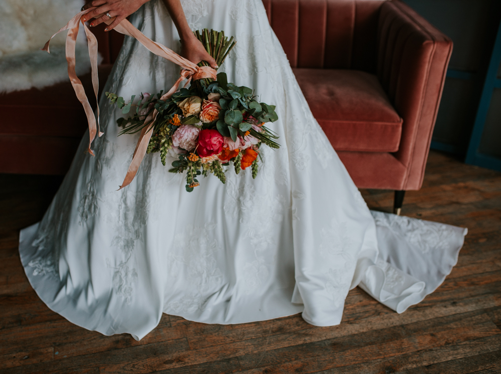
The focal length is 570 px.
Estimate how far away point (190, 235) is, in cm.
185.7
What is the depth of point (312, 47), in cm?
270.6
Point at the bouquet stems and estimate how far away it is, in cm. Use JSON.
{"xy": [215, 45], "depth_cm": 173.4}
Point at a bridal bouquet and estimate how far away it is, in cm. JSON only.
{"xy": [203, 122], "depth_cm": 156.0}
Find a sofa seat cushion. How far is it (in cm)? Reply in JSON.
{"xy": [351, 109], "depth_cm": 215.5}
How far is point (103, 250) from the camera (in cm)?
181.9
